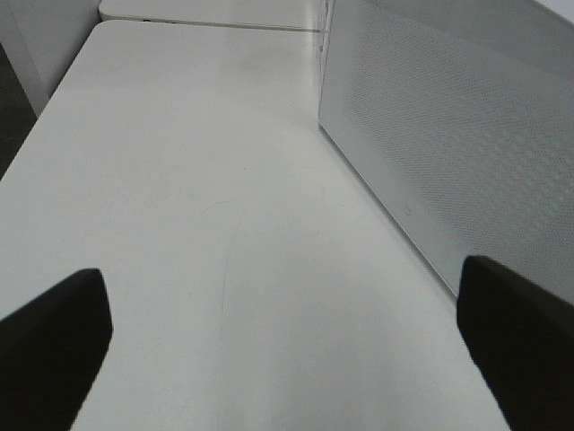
### Depth reading at the point at (x=486, y=260)?
A. 16.5 inches
B. 8.6 inches
C. 4.5 inches
D. 2.4 inches
C

### Distance of the point at (x=187, y=296) from the lens?
A. 62.1 inches
B. 30.7 inches
C. 15.2 inches
C

### Ranking the point at (x=198, y=203) and the point at (x=410, y=111) by distance from the camera, which comes out farther?
A. the point at (x=198, y=203)
B. the point at (x=410, y=111)
A

### distance camera the point at (x=348, y=268)
A. 33.4 inches
B. 16.2 inches
B

### So how far away from us is the point at (x=233, y=313) in this picture?
A. 14.8 inches
B. 28.1 inches
A

